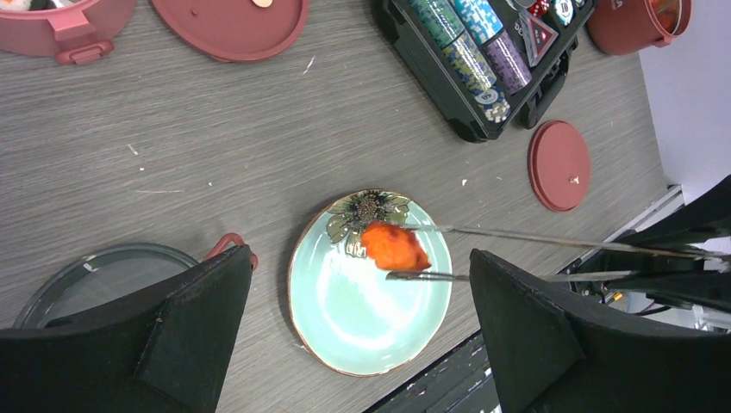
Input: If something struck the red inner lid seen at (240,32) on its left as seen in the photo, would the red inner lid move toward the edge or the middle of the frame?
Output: the middle
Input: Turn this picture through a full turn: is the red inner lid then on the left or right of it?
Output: left
